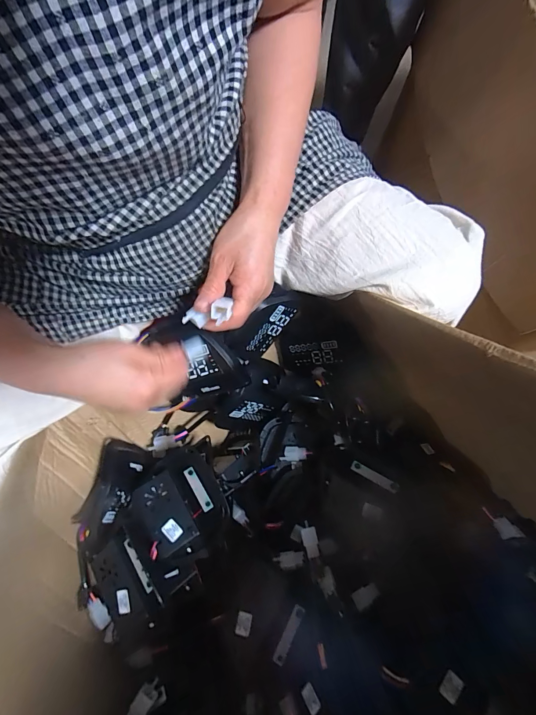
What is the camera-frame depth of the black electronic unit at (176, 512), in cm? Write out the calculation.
Edge pixels: (176, 448), (176, 560)
Real size across the view ≈ 13.9 cm
Size in the image = 560 − 448 = 112 px
Focal length ≈ 340 px
Distance = focal length × real size / size in the image = 340 × 13.9 / 112 = 42.2 cm
